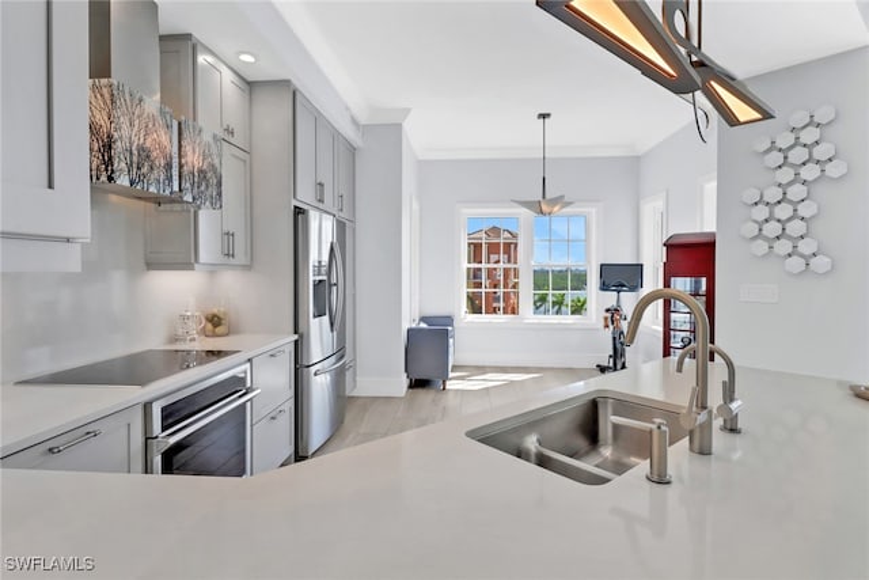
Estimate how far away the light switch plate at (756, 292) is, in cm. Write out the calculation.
Opposite edges: (739, 293), (778, 293)
Actual size ≈ 29.2 cm
Apparent size = 778 - 739 = 39 px
Focal length ≈ 450 px
Depth = focal length * actual size / apparent size = 450 * 29.2 / 39 = 336.9 cm
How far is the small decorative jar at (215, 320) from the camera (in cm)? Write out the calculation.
Opposite edges: (215, 308), (215, 336)
Actual size ≈ 17.9 cm
Apparent size = 336 - 308 = 28 px
Depth = focal length * actual size / apparent size = 450 * 17.9 / 28 = 287.7 cm
